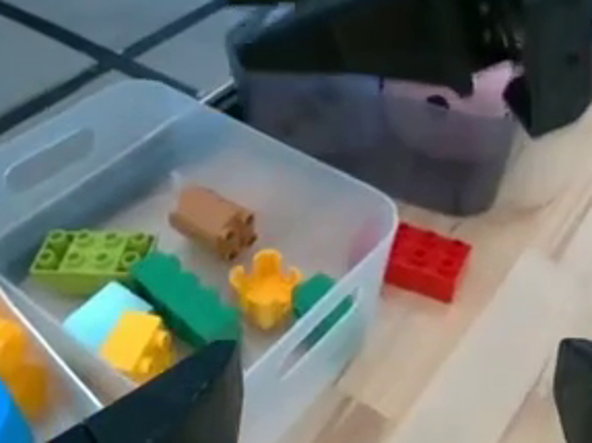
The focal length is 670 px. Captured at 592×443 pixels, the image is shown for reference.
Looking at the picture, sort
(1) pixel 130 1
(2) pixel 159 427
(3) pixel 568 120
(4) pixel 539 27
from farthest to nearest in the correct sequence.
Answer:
(1) pixel 130 1, (3) pixel 568 120, (4) pixel 539 27, (2) pixel 159 427

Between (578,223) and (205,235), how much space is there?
0.769 ft

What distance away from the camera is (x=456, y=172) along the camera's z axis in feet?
1.320

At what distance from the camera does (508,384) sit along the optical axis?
333mm

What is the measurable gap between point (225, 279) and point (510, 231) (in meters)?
0.180

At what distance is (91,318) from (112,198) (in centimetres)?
10.3

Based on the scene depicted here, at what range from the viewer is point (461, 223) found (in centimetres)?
42.1

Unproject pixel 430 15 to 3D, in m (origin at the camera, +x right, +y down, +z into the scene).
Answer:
(0.044, -0.066, 0.216)

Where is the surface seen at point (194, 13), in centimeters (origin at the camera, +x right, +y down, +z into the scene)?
(-36.4, -75.9, 251.9)

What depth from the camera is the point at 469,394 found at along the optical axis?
1.083 feet

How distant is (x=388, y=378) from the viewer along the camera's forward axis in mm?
340

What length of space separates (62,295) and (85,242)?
3.3 centimetres

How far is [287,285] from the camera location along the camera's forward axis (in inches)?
13.99

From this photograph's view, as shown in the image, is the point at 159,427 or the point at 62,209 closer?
the point at 159,427

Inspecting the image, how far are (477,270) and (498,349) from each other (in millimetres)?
57

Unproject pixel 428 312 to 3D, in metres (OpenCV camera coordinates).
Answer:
(0.075, 0.051, 0.370)

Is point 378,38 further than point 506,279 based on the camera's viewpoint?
No

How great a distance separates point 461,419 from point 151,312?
16.3 centimetres

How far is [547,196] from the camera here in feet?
1.430

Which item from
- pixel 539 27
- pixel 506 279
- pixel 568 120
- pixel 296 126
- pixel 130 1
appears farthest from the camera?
pixel 130 1

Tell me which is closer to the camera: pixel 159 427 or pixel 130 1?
pixel 159 427

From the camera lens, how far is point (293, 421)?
32.5cm

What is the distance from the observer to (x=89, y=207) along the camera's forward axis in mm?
416
